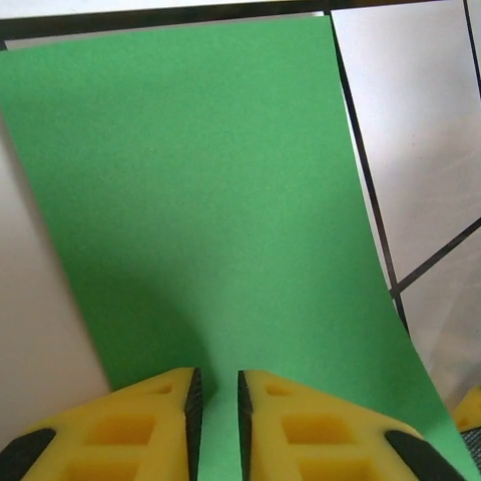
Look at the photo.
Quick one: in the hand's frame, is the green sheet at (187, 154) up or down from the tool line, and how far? 4.9 centimetres up
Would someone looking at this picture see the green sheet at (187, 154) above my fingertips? Yes
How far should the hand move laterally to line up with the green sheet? 0.8 centimetres to the left
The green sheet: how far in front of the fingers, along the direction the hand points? Approx. 2.6 centimetres
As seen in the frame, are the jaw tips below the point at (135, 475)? No
